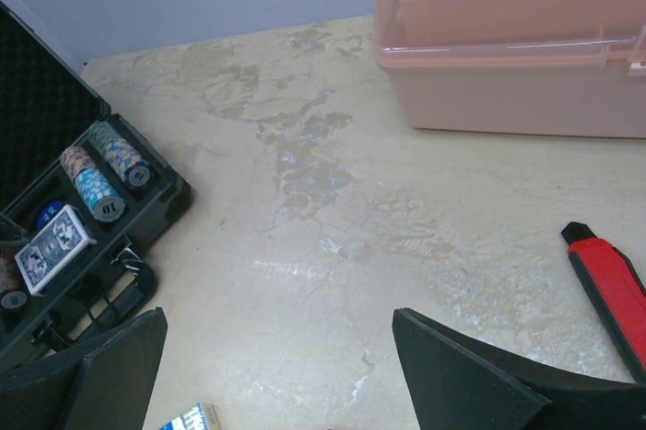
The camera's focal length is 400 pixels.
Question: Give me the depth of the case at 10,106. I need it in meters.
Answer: 0.564 m

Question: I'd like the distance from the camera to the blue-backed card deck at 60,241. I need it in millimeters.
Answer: 461 mm

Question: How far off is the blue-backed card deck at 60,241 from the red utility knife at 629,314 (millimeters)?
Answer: 535 mm

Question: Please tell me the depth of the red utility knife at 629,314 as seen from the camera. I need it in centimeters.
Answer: 26.9 cm

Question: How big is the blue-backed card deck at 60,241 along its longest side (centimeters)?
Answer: 9.3 cm

